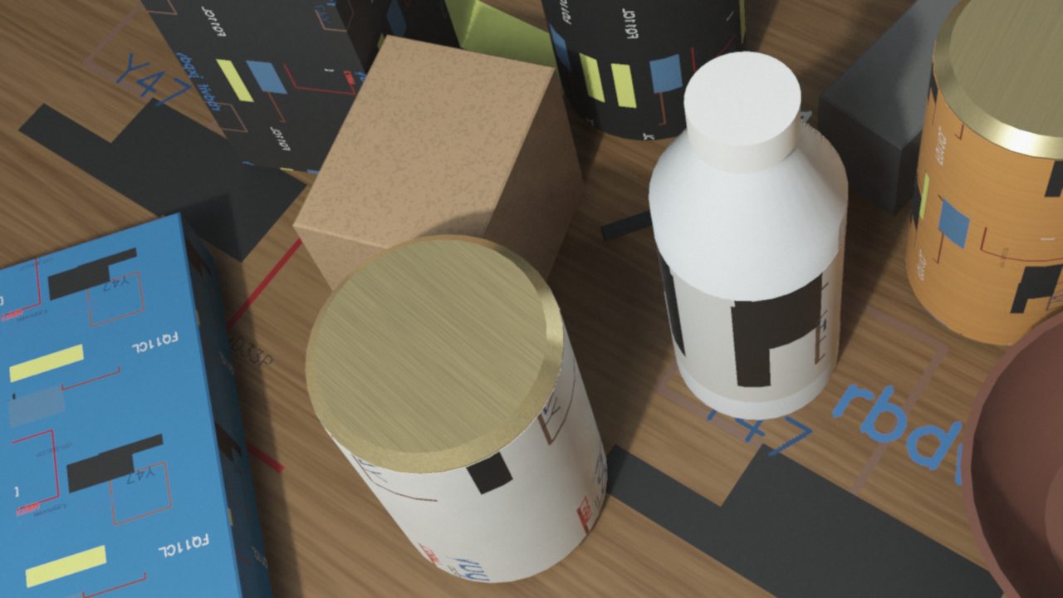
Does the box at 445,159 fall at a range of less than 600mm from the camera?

yes

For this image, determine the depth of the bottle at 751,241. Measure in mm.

379

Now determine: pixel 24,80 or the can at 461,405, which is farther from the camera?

pixel 24,80

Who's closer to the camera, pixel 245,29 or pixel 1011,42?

pixel 1011,42

